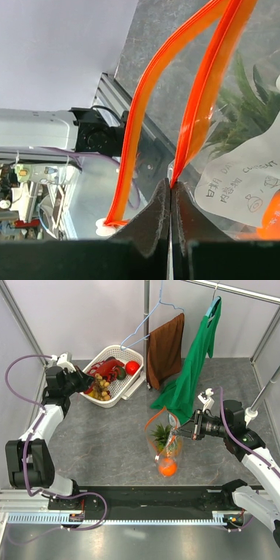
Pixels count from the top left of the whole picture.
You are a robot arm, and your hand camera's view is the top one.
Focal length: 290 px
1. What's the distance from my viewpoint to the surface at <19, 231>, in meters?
That's 4.503 m.
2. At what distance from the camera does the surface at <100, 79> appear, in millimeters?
The depth is 861 mm.
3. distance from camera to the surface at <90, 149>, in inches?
Approximately 21.3 in.
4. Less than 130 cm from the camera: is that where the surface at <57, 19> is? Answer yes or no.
yes
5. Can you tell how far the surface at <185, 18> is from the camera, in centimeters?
Roughly 52.9 cm from the viewpoint.
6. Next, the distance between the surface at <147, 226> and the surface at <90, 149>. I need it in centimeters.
It's about 46.1 cm.
